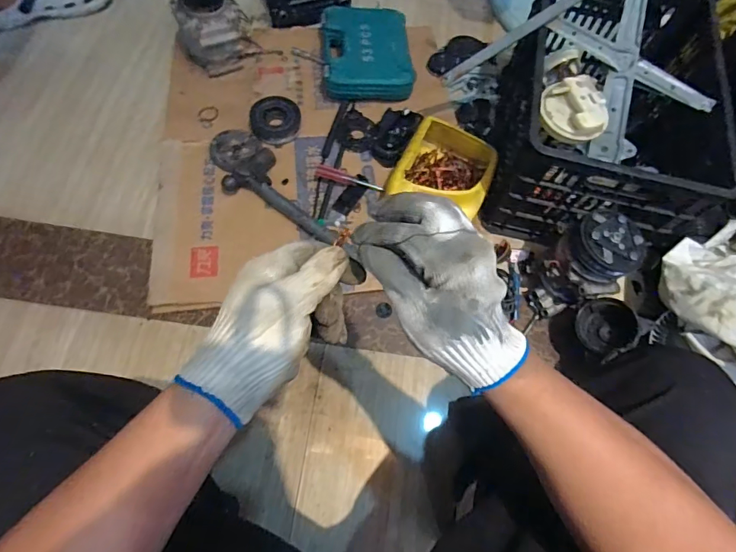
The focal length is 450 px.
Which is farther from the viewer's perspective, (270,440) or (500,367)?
(270,440)

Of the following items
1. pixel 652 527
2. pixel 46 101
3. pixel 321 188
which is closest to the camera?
pixel 652 527

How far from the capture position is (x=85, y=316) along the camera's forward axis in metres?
0.816

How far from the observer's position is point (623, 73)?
0.738 metres

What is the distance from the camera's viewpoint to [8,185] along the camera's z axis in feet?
2.998

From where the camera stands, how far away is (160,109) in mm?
996

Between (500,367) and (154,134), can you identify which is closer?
(500,367)

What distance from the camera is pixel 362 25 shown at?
3.360 ft

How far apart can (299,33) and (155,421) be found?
1073 millimetres

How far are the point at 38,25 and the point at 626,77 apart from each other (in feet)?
4.332

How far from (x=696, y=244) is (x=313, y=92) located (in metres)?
0.862

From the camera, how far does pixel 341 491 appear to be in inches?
28.99

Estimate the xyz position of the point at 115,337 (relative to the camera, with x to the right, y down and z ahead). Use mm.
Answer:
(-426, 103, 797)

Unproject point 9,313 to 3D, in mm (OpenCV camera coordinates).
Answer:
(-613, 62, 814)

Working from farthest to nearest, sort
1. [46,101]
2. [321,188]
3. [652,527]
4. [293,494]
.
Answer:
[46,101], [321,188], [293,494], [652,527]

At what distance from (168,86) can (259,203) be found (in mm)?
395

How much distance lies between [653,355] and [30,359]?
0.905 metres

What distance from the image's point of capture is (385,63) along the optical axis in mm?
985

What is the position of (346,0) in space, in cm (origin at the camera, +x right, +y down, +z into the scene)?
(-5.2, -69.2, 109.1)

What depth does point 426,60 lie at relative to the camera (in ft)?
3.507

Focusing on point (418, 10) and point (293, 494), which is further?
point (418, 10)

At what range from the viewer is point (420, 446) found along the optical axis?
76.1 centimetres

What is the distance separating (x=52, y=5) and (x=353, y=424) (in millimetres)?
1202
